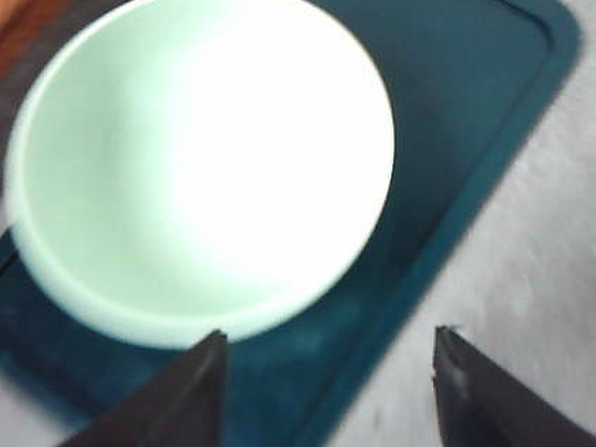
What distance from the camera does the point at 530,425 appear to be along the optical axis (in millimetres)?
88

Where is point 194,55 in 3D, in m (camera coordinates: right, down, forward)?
(-0.041, -0.066, 0.252)

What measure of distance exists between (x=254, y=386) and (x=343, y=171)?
0.091 metres

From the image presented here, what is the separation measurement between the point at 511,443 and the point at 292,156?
0.192 meters

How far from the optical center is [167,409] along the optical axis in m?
0.094

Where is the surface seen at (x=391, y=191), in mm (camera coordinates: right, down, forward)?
(39, -13, 267)

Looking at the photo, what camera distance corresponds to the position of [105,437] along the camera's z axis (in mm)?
86

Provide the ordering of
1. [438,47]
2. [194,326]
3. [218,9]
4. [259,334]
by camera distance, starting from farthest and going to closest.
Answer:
1. [438,47]
2. [259,334]
3. [218,9]
4. [194,326]

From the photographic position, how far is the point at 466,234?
0.860 ft

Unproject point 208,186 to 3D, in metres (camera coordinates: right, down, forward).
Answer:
(-0.038, -0.016, 0.274)

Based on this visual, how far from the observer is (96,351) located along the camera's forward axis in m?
0.267

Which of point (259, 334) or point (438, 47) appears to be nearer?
point (259, 334)

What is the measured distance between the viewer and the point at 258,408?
0.252 m

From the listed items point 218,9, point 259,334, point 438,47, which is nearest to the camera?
point 218,9

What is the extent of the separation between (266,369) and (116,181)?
0.315ft

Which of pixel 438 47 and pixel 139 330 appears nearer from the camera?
pixel 139 330

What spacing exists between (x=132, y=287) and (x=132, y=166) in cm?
5.8

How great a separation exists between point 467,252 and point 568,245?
40 millimetres

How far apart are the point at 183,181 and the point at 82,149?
43 mm

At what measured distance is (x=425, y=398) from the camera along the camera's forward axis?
24.9 centimetres

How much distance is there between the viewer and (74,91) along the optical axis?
9.36 inches

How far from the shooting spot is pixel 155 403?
9.6cm
